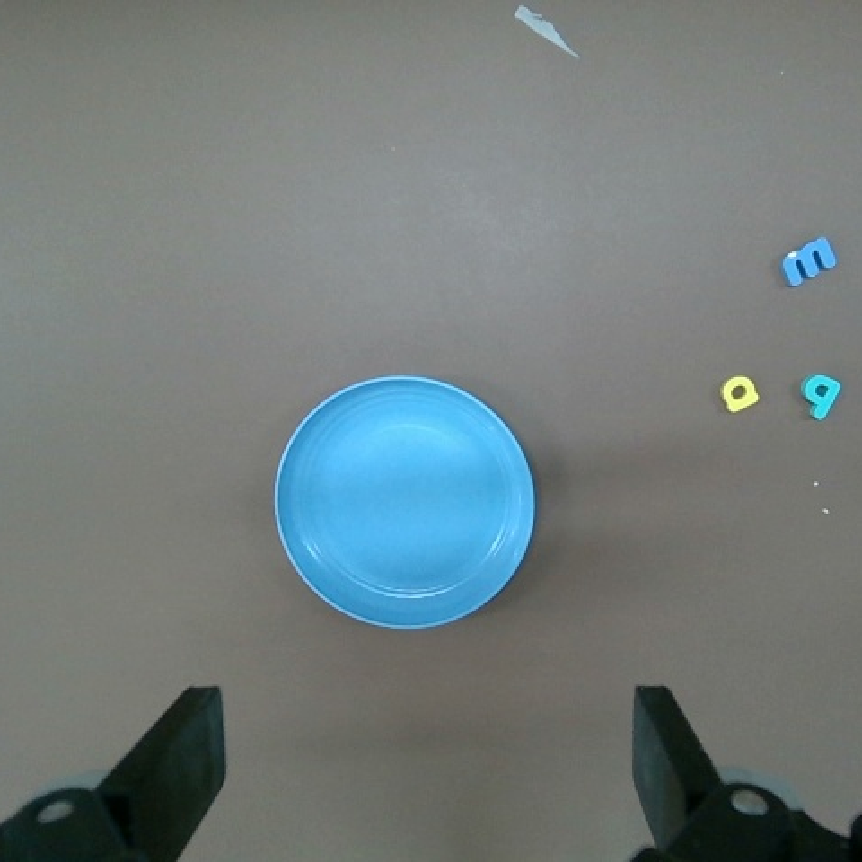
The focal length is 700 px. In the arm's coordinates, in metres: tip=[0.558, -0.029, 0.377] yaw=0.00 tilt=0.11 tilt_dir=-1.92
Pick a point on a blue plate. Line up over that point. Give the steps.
Blue plate: at (404, 503)
Going straight down, the gripper lands at: (478, 429)
Gap right in the picture ≈ -0.059 m
Gap up in the picture ≈ -0.059 m
Picture right, in the arm's axes = (cos(yaw), sin(yaw)) = (cos(0.00), sin(0.00)) = (1.000, 0.000)
Picture up, in the arm's axes = (-sin(yaw), cos(yaw)) = (0.000, 1.000)
Move = gap right × picture right + gap up × picture up = -0.059 × (1.000, 0.000) + (-0.059) × (0.000, 1.000) = (-0.059, -0.059) m
Target = tip + move = (0.558, -0.029) + (-0.059, -0.059) = (0.499, -0.088) m
Distance to move = √((-0.059)² + (-0.059)²) = 0.083 m
Lined up before moving (within 0.02 m)? 0.083 ≥ 0.02, so no
